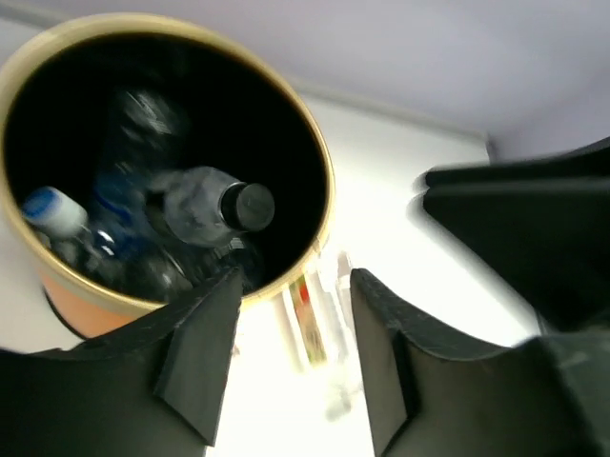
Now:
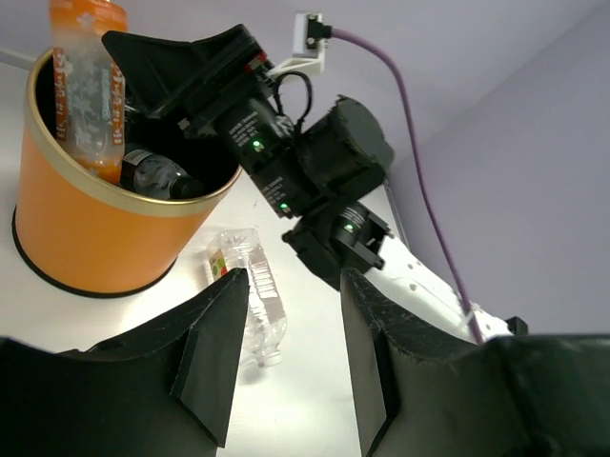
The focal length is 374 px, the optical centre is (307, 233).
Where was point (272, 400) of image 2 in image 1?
[357, 442]
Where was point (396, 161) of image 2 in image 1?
[505, 130]
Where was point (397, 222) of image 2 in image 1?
hidden
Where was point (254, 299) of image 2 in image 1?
[341, 328]
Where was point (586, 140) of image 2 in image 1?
out of view
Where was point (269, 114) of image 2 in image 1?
moved
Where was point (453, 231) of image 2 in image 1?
hidden
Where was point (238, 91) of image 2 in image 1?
moved
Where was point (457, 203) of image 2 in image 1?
hidden
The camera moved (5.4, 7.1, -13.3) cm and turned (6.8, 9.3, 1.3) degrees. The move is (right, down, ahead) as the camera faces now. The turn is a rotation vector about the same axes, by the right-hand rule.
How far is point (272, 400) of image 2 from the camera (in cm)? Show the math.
In image 1: (357, 442)
Lens distortion: small
With the camera's turn undone = (357, 442) rotated by (-6.8, -9.3, -1.3) degrees = (303, 502)
Disparity in y = 502 − 400 = 102 px
Pixels from centre = 502 − 233 = 269 px
Depth = (focal length × move down − pixels from centre × move ahead) ÷ disparity = (374 × 7.1 − 269 × (-13.3)) ÷ 102 = (2655.4 − (-3577.7)) ÷ 102 = 6233.1 ÷ 102 = 61.1 cm
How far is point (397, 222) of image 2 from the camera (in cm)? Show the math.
In image 1: hidden, so can't triangulate
Depth by eye ≈ 108.0 cm
